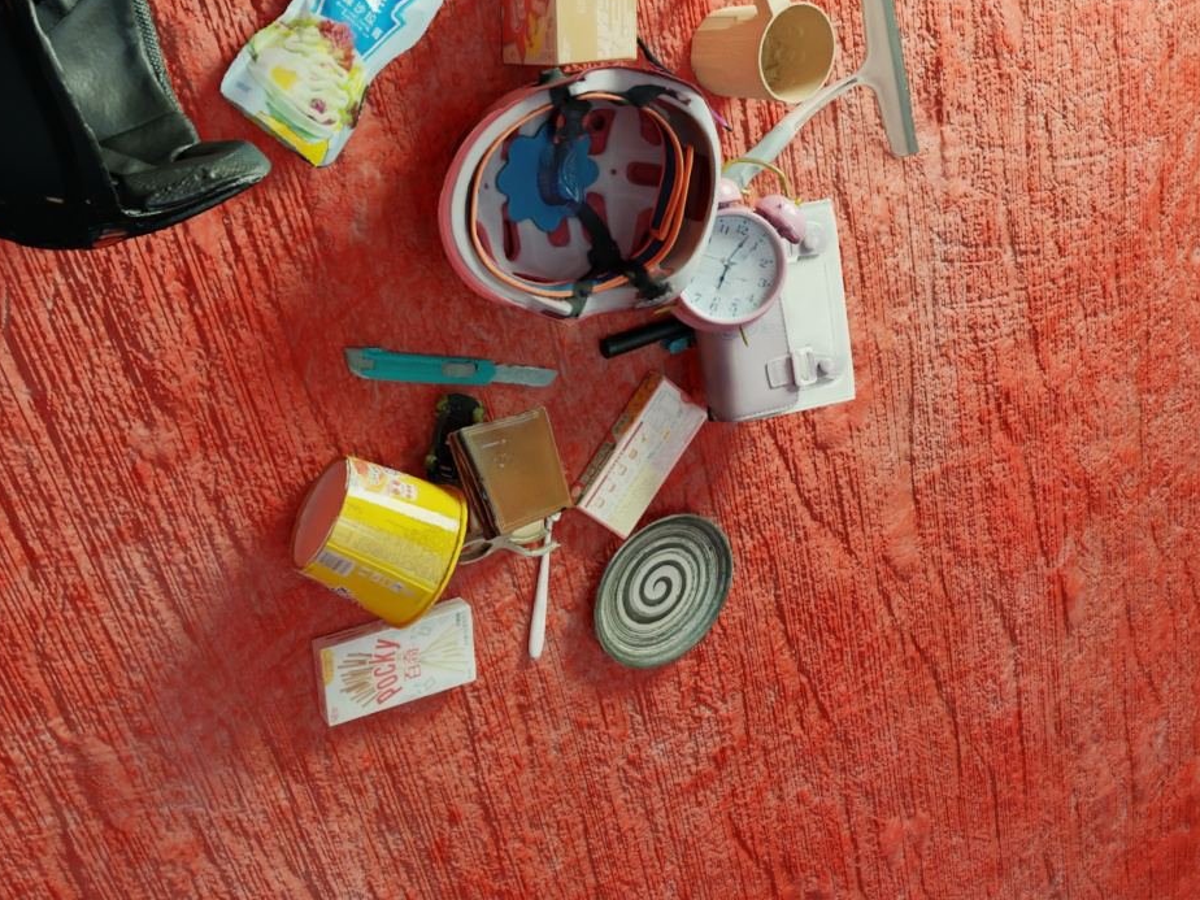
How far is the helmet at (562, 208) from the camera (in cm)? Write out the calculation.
Edge pixels: (441, 192), (720, 192)
True size ~ 23.6 cm
Size in the image = 720 - 441 = 279 px
Focal length ~ 1190 px
Distance from the camera = focal length * true size / size in the image = 1190 * 23.6 / 279 = 100.7 cm
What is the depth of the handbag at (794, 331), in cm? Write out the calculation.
Edge pixels: (801, 205), (801, 411)
True size ~ 19.8 cm
Size in the image = 411 - 205 = 206 px
Distance from the camera = focal length * true size / size in the image = 1190 * 19.8 / 206 = 114.4 cm
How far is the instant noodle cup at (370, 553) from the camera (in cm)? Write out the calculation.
Edge pixels: (308, 493), (451, 577)
True size ~ 14.4 cm
Size in the image = sqrt((451 - 308)**2 + (577 - 493)**2) = 166 px
Distance from the camera = focal length * true size / size in the image = 1190 * 14.4 / 166 = 103.2 cm
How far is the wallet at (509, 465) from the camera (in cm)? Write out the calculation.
Edge pixels: (494, 420), (528, 525)
True size ~ 9.9 cm
Size in the image = sqrt((528 - 494)**2 + (525 - 420)**2) = 110 px
Distance from the camera = focal length * true size / size in the image = 1190 * 9.9 / 110 = 107.1 cm
